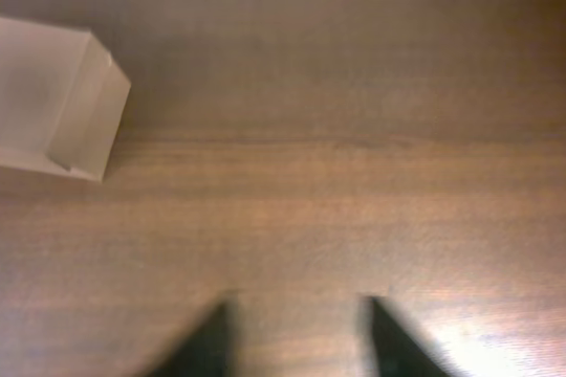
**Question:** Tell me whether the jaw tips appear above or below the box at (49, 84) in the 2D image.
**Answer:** Below.

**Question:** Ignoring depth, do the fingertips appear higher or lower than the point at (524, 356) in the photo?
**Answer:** Higher.

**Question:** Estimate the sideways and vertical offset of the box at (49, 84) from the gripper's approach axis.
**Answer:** Left: 0.24 m; up: 0.03 m.

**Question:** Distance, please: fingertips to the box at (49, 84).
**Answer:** 0.35 m.

